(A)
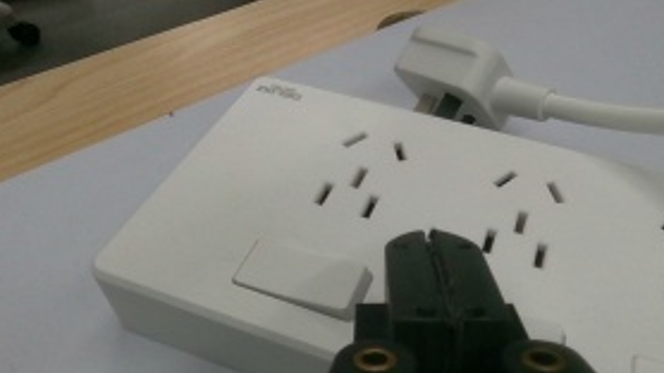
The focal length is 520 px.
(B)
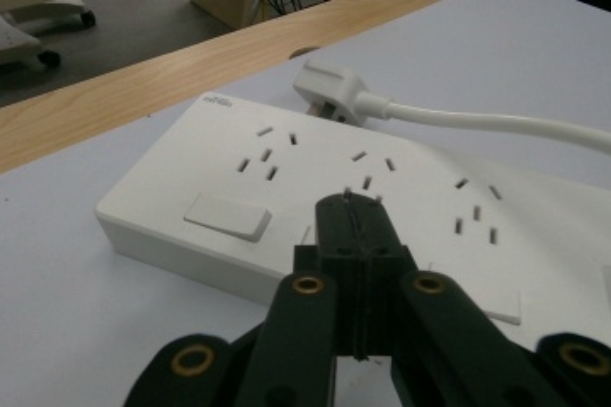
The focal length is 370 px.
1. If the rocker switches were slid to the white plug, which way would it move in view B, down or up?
up
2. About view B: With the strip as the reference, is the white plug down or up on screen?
up
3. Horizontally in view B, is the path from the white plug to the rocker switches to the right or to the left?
left
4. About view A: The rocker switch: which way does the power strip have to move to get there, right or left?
left
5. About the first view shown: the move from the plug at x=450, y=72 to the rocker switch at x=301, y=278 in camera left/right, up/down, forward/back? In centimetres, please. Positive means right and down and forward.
[-4.0, +6.1, -4.6]
